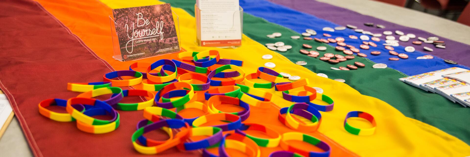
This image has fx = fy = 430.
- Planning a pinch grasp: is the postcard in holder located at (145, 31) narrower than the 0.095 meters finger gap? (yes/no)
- No
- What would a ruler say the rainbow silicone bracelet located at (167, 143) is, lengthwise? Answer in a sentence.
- It measures roughly 0.071 meters.
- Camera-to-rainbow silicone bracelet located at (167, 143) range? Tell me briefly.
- Somewhere near 0.494 meters.
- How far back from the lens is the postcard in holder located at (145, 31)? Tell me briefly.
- Approximately 0.753 meters.
